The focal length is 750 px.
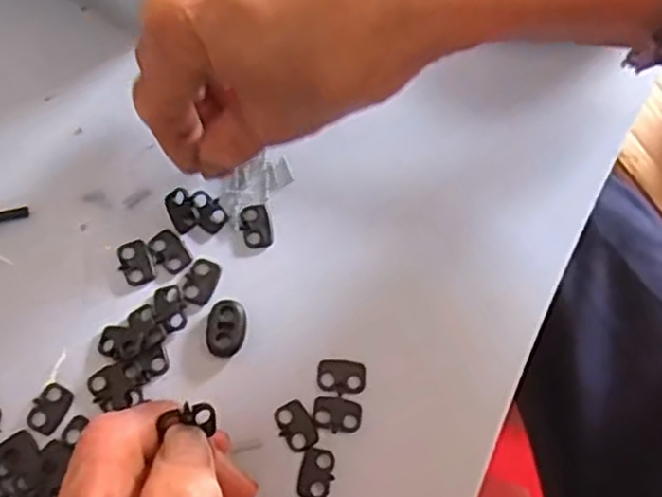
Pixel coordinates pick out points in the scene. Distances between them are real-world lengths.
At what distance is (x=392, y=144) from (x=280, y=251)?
0.064 m

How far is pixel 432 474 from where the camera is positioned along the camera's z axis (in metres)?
0.280

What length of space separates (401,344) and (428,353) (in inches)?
0.44

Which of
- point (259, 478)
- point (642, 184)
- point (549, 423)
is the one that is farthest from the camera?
point (642, 184)

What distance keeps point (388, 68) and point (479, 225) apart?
4.21 inches

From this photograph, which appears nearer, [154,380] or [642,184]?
[154,380]

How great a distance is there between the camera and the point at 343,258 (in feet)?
0.996

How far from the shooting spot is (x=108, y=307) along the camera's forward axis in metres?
0.295

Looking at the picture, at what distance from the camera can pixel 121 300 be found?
0.295m

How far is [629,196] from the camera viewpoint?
1.791ft

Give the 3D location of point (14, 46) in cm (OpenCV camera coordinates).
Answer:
(-13.8, -8.8, 32.6)

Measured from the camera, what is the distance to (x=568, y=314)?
514 mm

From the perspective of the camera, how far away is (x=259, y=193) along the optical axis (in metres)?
0.310

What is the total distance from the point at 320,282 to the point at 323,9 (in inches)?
4.68

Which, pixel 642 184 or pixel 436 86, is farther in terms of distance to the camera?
pixel 642 184

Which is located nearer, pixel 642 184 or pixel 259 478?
pixel 259 478

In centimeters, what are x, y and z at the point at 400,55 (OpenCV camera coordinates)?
(2.0, -5.5, 21.5)

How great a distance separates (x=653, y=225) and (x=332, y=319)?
34.7 cm

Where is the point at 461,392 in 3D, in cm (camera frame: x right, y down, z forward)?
(5.0, 5.5, 29.0)

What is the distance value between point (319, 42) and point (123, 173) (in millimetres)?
128

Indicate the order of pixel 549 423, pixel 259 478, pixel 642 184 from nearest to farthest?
1. pixel 259 478
2. pixel 549 423
3. pixel 642 184

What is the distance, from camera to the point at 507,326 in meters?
0.297

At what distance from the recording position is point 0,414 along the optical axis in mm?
278
